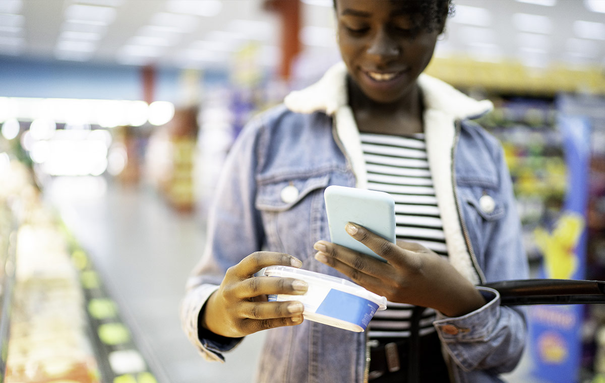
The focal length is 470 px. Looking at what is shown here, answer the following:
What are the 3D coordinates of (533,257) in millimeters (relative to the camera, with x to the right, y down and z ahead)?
(2962, 849, 5988)

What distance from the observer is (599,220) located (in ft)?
10.3

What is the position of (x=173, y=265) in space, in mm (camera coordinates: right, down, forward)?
(-1482, 852, 5355)

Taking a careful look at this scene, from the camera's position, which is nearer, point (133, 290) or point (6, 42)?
point (133, 290)

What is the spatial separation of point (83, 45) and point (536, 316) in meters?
15.6

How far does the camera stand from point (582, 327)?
3078 millimetres

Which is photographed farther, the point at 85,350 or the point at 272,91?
the point at 272,91

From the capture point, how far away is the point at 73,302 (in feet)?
7.63

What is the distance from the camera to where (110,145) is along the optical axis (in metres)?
17.0

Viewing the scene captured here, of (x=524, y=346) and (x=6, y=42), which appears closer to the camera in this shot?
(x=524, y=346)

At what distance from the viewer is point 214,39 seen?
14172 millimetres

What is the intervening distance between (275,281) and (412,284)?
0.77 feet

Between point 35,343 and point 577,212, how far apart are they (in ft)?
10.5

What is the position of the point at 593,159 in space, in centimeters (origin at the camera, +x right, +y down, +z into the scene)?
(199, -22, 320)

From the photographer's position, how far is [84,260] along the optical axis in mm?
3635

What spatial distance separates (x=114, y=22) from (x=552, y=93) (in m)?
10.4

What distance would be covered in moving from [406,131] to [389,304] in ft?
1.30

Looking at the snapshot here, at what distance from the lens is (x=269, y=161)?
105 centimetres

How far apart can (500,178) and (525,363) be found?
3014 millimetres

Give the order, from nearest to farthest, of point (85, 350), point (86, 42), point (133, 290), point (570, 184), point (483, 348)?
point (483, 348)
point (85, 350)
point (570, 184)
point (133, 290)
point (86, 42)

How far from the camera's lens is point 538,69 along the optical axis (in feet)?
20.6

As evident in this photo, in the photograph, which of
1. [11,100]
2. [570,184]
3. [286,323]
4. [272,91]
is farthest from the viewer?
[11,100]

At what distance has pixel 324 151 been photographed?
104 cm
